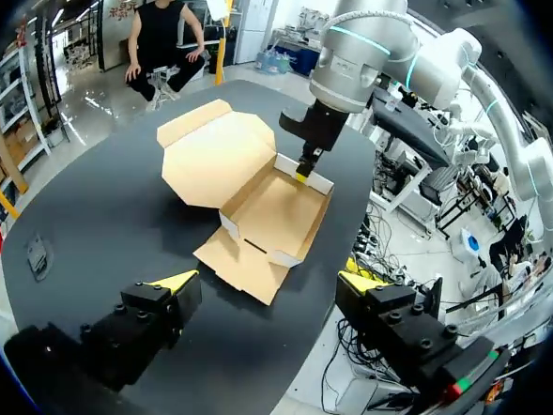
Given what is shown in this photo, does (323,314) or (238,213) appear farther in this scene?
(238,213)

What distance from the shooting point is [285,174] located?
0.442 metres

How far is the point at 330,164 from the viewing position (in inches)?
20.35

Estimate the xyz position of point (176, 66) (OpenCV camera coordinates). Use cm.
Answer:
(-88.4, -126.0, 126.4)

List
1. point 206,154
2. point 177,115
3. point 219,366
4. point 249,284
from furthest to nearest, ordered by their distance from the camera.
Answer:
point 177,115 → point 206,154 → point 249,284 → point 219,366

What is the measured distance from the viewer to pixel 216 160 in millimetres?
324

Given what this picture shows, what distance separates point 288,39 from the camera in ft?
10.630

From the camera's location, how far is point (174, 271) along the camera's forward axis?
0.263 meters

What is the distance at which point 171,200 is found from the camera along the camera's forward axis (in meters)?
0.333

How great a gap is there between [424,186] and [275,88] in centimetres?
251.9

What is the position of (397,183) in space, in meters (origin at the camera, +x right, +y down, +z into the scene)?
(1.230, -0.236, 1.734)

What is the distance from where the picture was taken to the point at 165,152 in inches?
10.77

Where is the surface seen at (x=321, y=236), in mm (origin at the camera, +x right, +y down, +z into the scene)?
(87, 55, 372)

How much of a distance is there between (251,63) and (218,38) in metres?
1.180

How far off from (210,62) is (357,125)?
268.9 centimetres

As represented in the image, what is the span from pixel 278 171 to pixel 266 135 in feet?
0.279

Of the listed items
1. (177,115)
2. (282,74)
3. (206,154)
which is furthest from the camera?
(282,74)

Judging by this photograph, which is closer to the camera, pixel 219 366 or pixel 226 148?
pixel 219 366

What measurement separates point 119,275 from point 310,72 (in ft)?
15.421

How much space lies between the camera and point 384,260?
51.00 inches

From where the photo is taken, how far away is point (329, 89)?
0.712 ft

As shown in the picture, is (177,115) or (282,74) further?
(282,74)

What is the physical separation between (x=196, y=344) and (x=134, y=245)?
186 mm
